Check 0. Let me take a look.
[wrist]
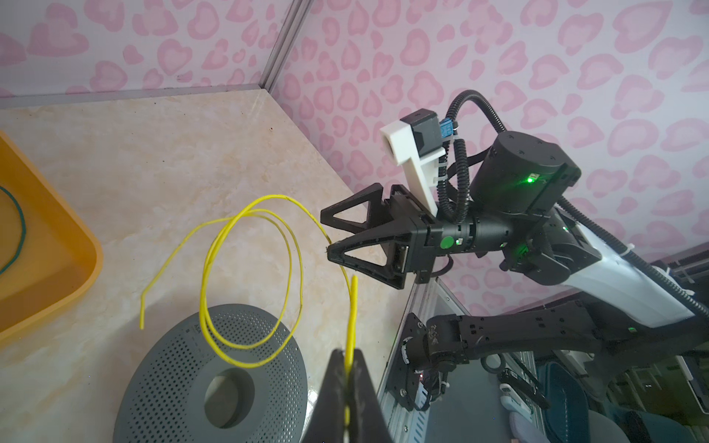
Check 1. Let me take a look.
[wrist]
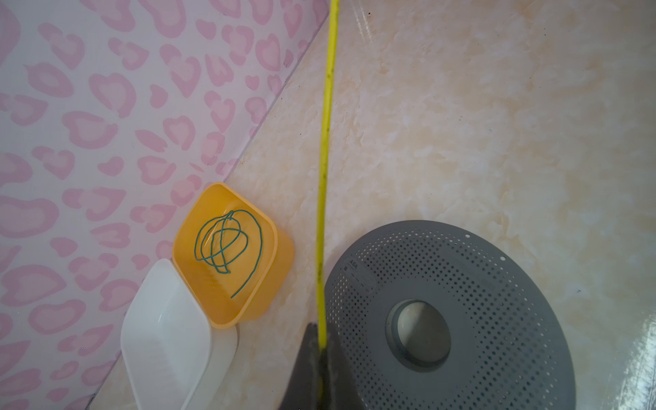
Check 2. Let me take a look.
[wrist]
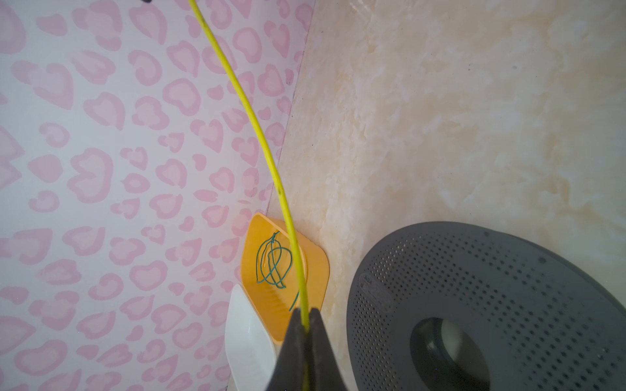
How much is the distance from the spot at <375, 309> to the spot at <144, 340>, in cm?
60.0

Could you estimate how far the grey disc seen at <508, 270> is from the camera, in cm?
14.5

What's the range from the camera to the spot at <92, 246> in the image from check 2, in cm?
45.1

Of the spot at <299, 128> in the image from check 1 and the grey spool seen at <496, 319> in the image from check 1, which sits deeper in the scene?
spot at <299, 128> in the image from check 1

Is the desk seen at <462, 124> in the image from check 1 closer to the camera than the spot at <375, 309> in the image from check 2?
No

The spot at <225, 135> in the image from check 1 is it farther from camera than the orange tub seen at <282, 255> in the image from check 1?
Yes

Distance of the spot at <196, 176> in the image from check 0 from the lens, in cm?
47.2

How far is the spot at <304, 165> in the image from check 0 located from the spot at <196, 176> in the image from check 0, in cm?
27.9

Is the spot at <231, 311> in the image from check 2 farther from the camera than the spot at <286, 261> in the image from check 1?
Yes

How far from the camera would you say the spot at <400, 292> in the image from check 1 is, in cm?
22.2

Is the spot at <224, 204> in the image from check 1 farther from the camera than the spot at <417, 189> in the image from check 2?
Yes

